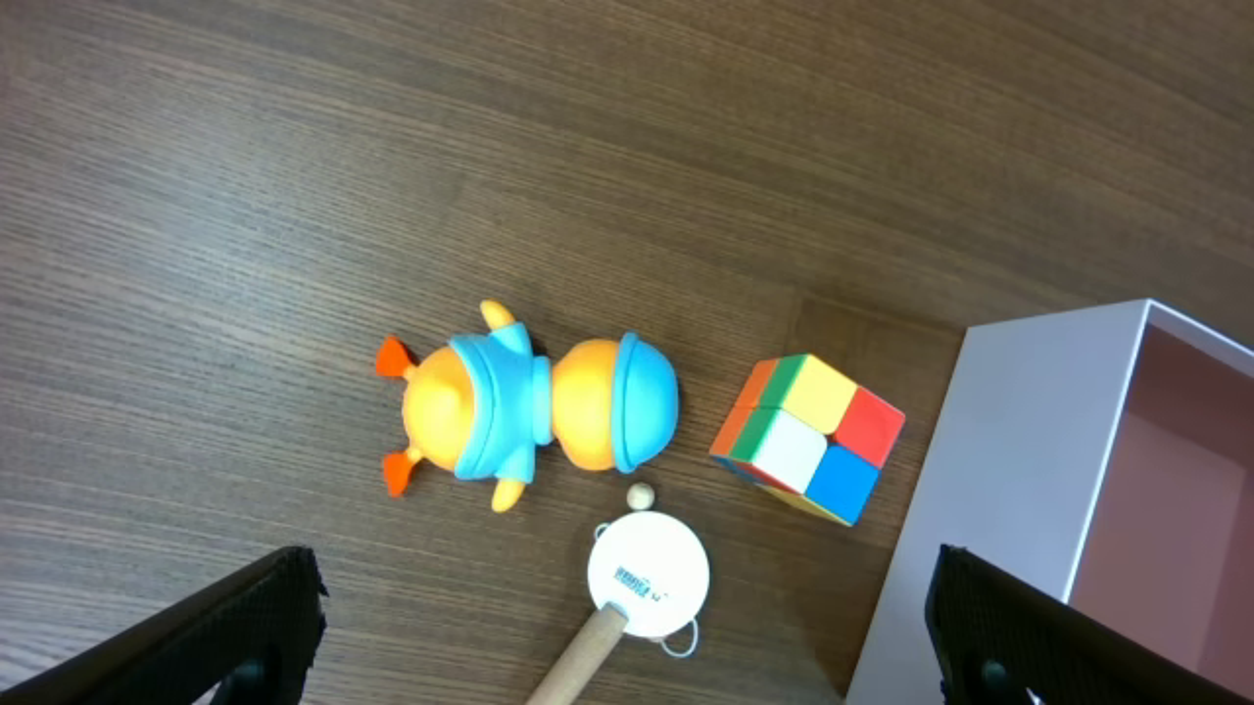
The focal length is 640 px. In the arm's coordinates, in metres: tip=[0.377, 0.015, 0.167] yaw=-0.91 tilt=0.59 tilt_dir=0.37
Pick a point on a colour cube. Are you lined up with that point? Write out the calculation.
Colour cube: pixel (808, 437)
Spot straight below the gripper: (544, 474)
Error right in the picture ≈ 0.096 m
Error up in the picture ≈ 0.018 m
Picture right, in the arm's axes = (cos(yaw), sin(yaw)) = (cos(-0.91), sin(-0.91)) = (0.614, -0.790)
Picture up, in the arm's axes = (-sin(yaw), cos(yaw)) = (0.790, 0.614)
Move = error right · picture right + error up · picture up = 0.096 · (0.614, -0.790) + 0.018 · (0.790, 0.614) = (0.073, -0.065) m
Target = tip + move = (0.377, 0.015) + (0.073, -0.065) = (0.450, -0.050) m
Distance to move = √(0.073² + (-0.065)²) = 0.098 m
Lined up (within 0.02 m)? 0.098 ≥ 0.02, so no
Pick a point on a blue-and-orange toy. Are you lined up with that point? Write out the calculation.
Blue-and-orange toy: pixel (490, 404)
Spot straight below the gripper: (544, 474)
Error right in the picture ≈ -0.023 m
Error up in the picture ≈ 0.028 m
Picture right, in the arm's axes = (cos(yaw), sin(yaw)) = (cos(-0.91), sin(-0.91)) = (0.614, -0.790)
Picture up, in the arm's axes = (-sin(yaw), cos(yaw)) = (0.790, 0.614)
Move = error right · picture right + error up · picture up = -0.023 · (0.614, -0.790) + 0.028 · (0.790, 0.614) = (0.008, 0.035) m
Target = tip + move = (0.377, 0.015) + (0.008, 0.035) = (0.385, 0.050) m
Distance to move = √(0.008² + 0.035²) = 0.036 m
Lined up (within 0.02 m)? 0.036 ≥ 0.02, so no
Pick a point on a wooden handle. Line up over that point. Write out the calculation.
Wooden handle: pixel (573, 672)
Spot straight below the gripper: (544, 474)
Error right in the picture ≈ 0.012 m
Error up in the picture ≈ -0.078 m
Picture right, in the arm's axes = (cos(yaw), sin(yaw)) = (cos(-0.91), sin(-0.91)) = (0.614, -0.790)
Picture up, in the arm's axes = (-sin(yaw), cos(yaw)) = (0.790, 0.614)
Move = error right · picture right + error up · picture up = 0.012 · (0.614, -0.790) + (-0.078) · (0.790, 0.614) = (-0.054, -0.057) m
Target = tip + move = (0.377, 0.015) + (-0.054, -0.057) = (0.323, -0.042) m
Distance to move = √((-0.054)² + (-0.057)²) = 0.079 m
Lined up already (within 0.02 m)? 0.079 ≥ 0.02, so no
